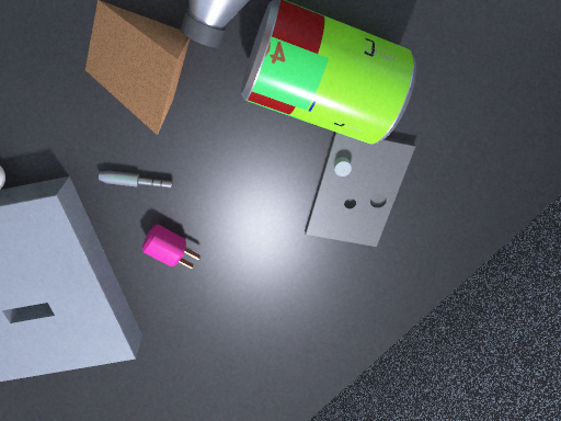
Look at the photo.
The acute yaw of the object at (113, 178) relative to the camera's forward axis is 78 degrees.
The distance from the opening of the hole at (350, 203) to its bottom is 0.7 centimetres.
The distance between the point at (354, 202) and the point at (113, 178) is 21.6 centimetres.
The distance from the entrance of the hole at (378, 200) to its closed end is 0.4 centimetres.
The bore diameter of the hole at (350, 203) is 1.1 centimetres.
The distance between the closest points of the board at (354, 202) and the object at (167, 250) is 10.2 centimetres.
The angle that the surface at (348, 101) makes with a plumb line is 85 degrees.
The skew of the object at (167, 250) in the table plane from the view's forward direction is 51 degrees.
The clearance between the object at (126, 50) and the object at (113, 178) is 7.2 centimetres.
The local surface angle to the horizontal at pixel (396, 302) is 0 degrees.
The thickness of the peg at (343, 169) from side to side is 1.4 centimetres.
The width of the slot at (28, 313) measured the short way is 1.7 centimetres.
